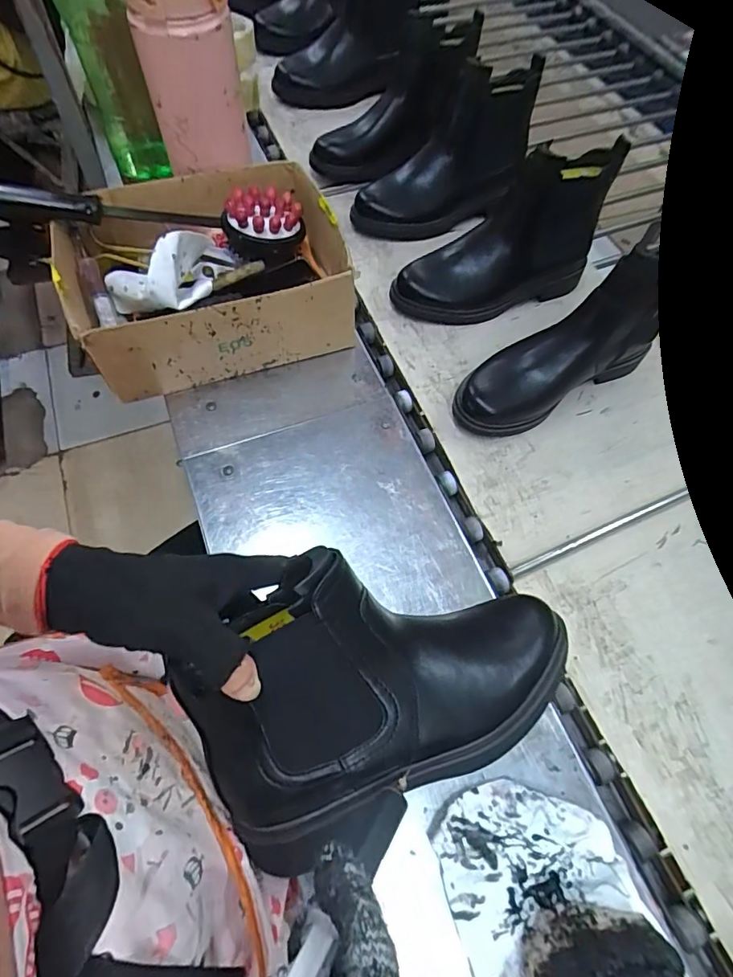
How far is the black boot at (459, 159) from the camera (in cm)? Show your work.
Edge pixels: (542, 57), (386, 240)
Real size ≈ 32.7 cm
Size in pixels = √((542 - 386)² + (240 - 57)²) = 240 px
Focal length ≈ 500 px
Depth = focal length · real size / size in pixels = 500 · 32.7 / 240 = 68.1 cm
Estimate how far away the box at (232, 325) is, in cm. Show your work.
Edge pixels: (62, 312), (343, 239)
Real size ≈ 32.1 cm
Size in pixels = √((343 - 62)² + (312 - 239)²) = 290 px
Depth = focal length · real size / size in pixels = 500 · 32.1 / 290 = 55.3 cm
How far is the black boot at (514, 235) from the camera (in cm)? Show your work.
Edge pixels: (426, 323), (626, 139)
Real size ≈ 32.8 cm
Size in pixels = √((626 - 426)² + (323 - 139)²) = 272 px
Depth = focal length · real size / size in pixels = 500 · 32.8 / 272 = 60.3 cm
